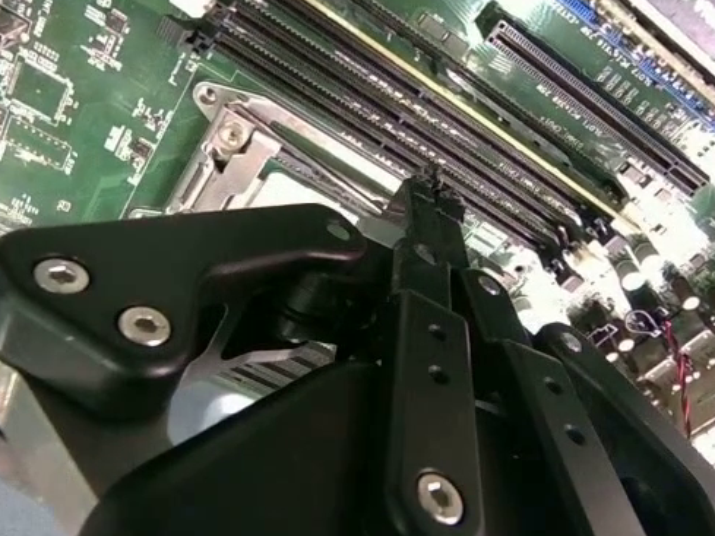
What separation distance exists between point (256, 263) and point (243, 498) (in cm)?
4.1

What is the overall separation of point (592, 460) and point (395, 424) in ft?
0.096

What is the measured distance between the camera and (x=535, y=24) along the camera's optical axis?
164 mm

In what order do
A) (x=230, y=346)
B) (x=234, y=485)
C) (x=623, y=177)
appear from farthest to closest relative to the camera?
(x=623, y=177)
(x=230, y=346)
(x=234, y=485)

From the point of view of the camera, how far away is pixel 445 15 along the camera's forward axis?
164mm

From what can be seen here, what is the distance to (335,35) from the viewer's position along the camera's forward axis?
0.543ft

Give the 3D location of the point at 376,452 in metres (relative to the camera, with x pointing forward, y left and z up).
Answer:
(0.071, -0.002, -0.022)

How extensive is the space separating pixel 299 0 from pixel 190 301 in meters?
0.112

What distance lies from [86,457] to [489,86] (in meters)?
0.150

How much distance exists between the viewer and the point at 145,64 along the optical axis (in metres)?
0.177

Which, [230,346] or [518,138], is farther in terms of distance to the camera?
[518,138]

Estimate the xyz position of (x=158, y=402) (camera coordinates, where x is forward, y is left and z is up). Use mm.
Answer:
(74, 25, -17)

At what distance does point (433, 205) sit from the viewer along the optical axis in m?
0.146

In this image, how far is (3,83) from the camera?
0.601ft

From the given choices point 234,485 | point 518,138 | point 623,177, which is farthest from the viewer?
point 623,177

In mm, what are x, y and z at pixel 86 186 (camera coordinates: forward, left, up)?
(204, 94, 29)

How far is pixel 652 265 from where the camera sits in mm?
203

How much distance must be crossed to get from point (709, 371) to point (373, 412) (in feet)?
0.642

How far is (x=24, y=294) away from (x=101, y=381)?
1.4 centimetres

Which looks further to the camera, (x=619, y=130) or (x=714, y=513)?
(x=619, y=130)

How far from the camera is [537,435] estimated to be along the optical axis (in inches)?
3.18

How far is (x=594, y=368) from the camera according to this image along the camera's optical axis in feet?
0.361

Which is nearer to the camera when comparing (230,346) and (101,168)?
(230,346)
